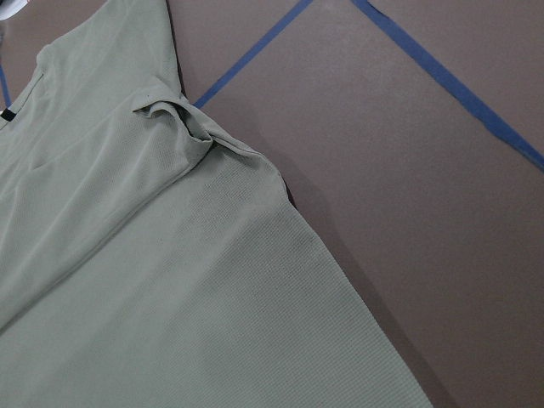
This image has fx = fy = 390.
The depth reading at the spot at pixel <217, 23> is 38cm.
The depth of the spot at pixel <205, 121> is 34cm.
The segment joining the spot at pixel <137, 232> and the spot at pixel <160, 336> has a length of 10cm.
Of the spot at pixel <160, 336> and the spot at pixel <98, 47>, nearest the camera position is the spot at pixel <160, 336>.
